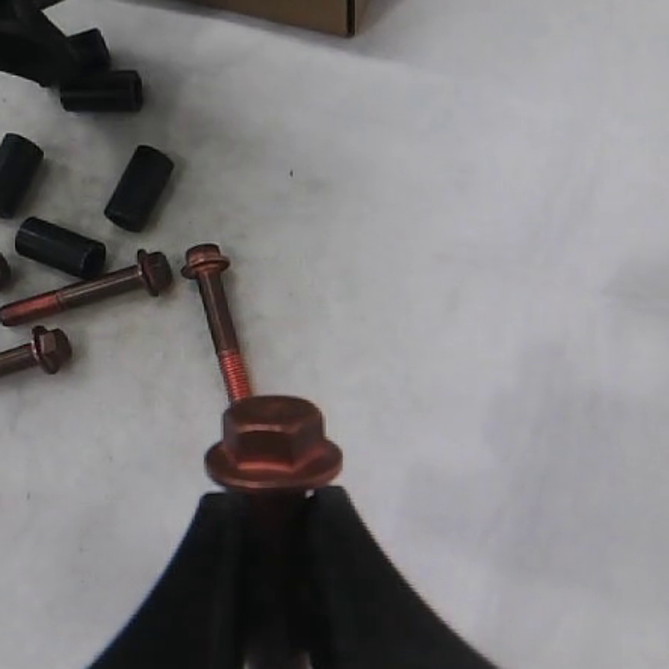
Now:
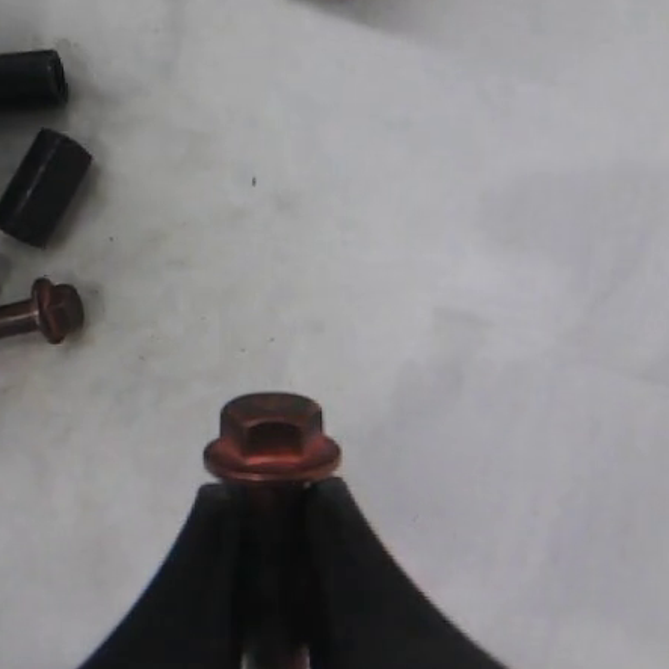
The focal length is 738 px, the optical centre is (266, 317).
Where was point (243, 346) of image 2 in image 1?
[291, 292]
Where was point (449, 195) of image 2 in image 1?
[442, 171]
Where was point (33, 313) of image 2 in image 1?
[138, 274]
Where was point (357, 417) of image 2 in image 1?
[381, 339]
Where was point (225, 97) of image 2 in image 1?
[269, 115]
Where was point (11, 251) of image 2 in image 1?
[118, 237]
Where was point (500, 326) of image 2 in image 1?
[489, 264]
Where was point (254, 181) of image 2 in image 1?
[291, 174]
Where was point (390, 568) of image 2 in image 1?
on the gripper
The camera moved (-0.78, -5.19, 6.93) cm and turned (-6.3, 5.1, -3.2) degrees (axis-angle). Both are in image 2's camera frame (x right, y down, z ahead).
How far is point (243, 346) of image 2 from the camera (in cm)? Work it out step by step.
Same point in image 1: (291, 292)
Lens distortion: small
Corrected for the turn = (291, 292) rotated by (6.3, -5.1, 3.2) degrees = (229, 210)
Parallax in y = 210 - 346 = -136 px
Pixels from centre = 210 - 317 = -107 px
Depth = (focal length * move down - pixels from centre * move ahead) / parallax = (738 * (-5.19) - (-107) * 6.93) / (-136) = (-3830.22 - (-741.51)) / (-136) = -3088.71 / (-136) = 22.7 cm
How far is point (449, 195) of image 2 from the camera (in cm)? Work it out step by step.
Same point in image 1: (442, 171)
Lens distortion: small
Corrected for the turn = (442, 171) rotated by (6.3, -5.1, 3.2) degrees = (388, 96)
Parallax in y = 96 - 195 = -99 px
Pixels from centre = 96 - 317 = -221 px
Depth = (focal length * move down - pixels from centre * move ahead) / parallax = (738 * (-5.19) - (-221) * 6.93) / (-99) = (-3830.22 - (-1531.53)) / (-99) = -2298.69 / (-99) = 23.2 cm
